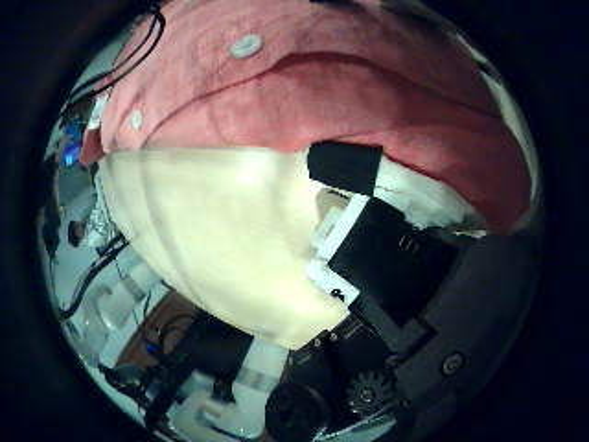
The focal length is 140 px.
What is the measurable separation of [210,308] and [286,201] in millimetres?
308

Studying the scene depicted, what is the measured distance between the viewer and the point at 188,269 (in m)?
0.165

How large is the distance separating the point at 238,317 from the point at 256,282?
0.154 m

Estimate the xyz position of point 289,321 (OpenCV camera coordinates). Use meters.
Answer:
(0.000, 0.131, 0.149)

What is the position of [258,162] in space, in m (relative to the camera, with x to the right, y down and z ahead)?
(-0.016, -0.028, 0.067)

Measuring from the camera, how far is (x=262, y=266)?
106mm

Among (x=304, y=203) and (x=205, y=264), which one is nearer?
(x=304, y=203)

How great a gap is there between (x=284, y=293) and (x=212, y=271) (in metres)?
0.086

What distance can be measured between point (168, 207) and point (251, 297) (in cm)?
13.1

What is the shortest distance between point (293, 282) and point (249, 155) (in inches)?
3.78

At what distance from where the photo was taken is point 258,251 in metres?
0.098

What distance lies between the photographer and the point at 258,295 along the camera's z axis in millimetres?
133

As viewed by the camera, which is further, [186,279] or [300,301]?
[186,279]

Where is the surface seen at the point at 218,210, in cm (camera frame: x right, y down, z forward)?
(-5.1, -0.5, 9.1)

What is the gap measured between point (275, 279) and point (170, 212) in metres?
0.123

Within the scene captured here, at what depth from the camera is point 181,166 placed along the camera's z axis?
0.082 metres

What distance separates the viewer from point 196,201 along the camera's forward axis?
0.093 m

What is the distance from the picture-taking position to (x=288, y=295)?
11.8cm

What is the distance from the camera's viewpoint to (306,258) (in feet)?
0.293

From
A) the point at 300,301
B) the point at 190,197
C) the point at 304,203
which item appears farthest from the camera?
the point at 300,301

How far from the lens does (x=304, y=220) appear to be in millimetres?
76

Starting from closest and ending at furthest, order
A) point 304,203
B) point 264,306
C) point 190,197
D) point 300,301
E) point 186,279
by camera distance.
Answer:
point 304,203 → point 190,197 → point 300,301 → point 264,306 → point 186,279

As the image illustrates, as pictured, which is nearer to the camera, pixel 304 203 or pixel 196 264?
pixel 304 203
